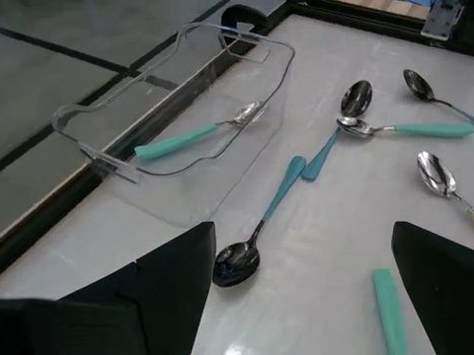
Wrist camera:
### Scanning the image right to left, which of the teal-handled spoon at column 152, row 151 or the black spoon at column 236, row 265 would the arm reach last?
The teal-handled spoon

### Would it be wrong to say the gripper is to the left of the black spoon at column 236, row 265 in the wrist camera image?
Yes

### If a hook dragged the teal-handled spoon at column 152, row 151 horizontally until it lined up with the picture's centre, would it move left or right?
Right

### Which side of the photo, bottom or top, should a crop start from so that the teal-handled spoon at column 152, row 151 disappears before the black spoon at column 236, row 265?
Top

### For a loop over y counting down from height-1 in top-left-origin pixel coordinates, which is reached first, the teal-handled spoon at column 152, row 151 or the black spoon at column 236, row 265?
The black spoon

